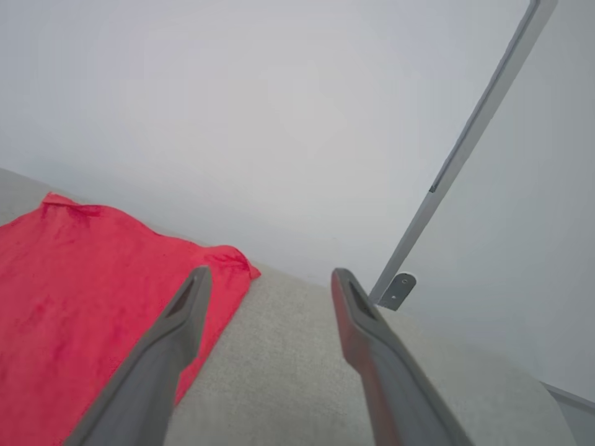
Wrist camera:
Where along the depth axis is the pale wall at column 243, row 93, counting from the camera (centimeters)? ~49.3 centimeters
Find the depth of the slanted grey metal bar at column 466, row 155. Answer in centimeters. ~45.6 centimeters
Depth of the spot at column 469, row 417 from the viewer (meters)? ~0.312 meters
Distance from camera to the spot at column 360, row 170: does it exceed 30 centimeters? yes
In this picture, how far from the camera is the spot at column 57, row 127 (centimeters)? ~59.4 centimeters
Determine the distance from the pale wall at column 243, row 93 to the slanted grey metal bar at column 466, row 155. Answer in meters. ~0.343 meters
